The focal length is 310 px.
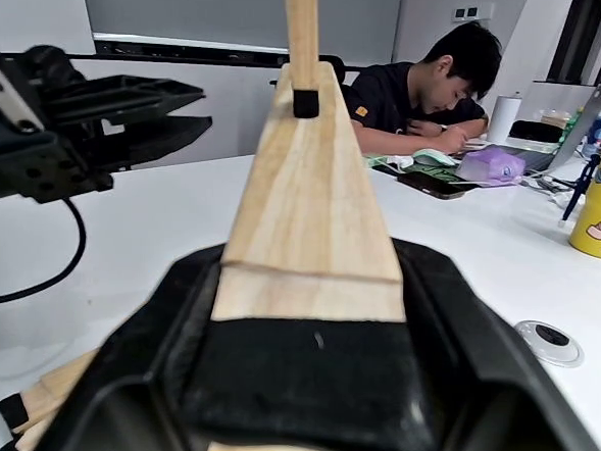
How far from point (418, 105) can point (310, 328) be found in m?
1.215

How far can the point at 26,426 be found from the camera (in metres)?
0.186

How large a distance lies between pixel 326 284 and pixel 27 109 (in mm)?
156

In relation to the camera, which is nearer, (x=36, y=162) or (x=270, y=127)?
(x=270, y=127)

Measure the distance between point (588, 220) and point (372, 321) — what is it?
0.579 meters

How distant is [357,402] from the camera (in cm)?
5.2

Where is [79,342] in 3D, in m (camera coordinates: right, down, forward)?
(-0.195, 0.103, 0.269)

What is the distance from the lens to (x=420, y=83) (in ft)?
3.494

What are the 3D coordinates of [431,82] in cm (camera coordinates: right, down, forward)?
(42.8, -47.0, 103.4)

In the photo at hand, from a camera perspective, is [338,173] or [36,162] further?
[36,162]

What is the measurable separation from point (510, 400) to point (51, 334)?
1.145 feet

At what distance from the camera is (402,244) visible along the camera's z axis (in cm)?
8.0

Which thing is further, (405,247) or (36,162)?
(36,162)

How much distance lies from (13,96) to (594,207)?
2.098 feet

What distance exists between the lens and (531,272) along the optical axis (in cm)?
40.8

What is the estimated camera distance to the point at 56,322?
287 millimetres

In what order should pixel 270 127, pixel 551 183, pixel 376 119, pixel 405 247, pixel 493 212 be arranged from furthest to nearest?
pixel 376 119 → pixel 551 183 → pixel 493 212 → pixel 270 127 → pixel 405 247

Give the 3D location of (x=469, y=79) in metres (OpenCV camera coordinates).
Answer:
(0.522, -0.451, 0.971)

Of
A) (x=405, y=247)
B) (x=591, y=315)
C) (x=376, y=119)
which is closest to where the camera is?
(x=405, y=247)

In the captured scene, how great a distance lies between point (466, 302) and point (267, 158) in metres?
0.071

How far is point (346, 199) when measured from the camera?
0.292 feet

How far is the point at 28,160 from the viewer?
0.145m

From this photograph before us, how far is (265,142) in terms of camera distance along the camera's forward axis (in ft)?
0.359
